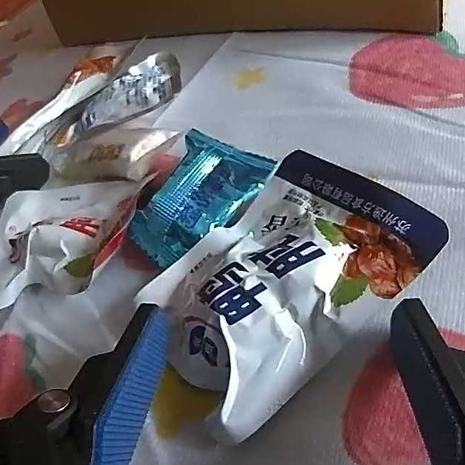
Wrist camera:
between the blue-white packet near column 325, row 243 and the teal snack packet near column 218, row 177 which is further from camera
teal snack packet
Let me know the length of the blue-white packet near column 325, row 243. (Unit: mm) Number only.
83
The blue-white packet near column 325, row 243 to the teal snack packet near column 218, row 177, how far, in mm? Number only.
52
